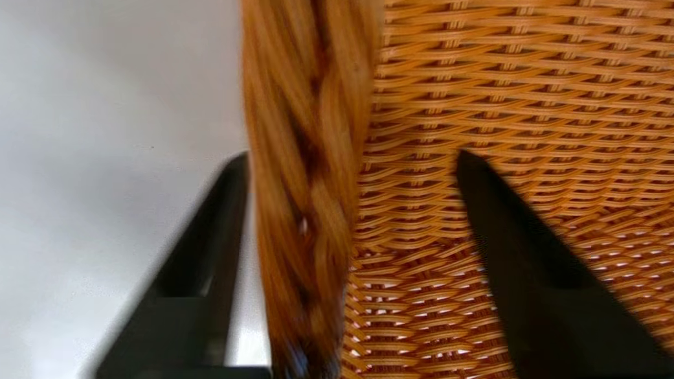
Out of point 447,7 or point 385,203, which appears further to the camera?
point 385,203

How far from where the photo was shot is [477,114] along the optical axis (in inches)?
5.94

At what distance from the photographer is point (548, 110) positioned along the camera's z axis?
0.521 feet

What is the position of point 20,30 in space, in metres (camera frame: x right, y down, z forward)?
(-0.080, -0.040, 0.102)

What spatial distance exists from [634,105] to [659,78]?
0.042 feet

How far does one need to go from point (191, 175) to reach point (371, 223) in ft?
0.23

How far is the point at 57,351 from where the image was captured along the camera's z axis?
0.17 meters

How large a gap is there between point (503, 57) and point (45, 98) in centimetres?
14.2

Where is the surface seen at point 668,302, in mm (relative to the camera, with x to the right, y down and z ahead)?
(147, 50, 187)

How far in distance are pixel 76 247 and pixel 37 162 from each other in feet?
0.12

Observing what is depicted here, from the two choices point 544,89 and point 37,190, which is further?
point 544,89

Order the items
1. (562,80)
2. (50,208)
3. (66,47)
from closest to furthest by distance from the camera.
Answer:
(66,47) → (50,208) → (562,80)

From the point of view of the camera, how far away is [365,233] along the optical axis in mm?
167

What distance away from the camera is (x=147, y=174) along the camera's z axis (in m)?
0.14

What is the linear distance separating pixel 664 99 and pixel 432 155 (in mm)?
104

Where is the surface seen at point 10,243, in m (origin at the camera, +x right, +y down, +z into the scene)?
(-0.107, 0.018, 0.134)

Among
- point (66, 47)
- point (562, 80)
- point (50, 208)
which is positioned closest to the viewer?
point (66, 47)

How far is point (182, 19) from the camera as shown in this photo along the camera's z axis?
0.11 meters

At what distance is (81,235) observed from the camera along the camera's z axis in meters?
0.14

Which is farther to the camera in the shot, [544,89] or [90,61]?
[544,89]

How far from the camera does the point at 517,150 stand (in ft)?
0.54

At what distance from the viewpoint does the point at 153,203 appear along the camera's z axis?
0.464 feet
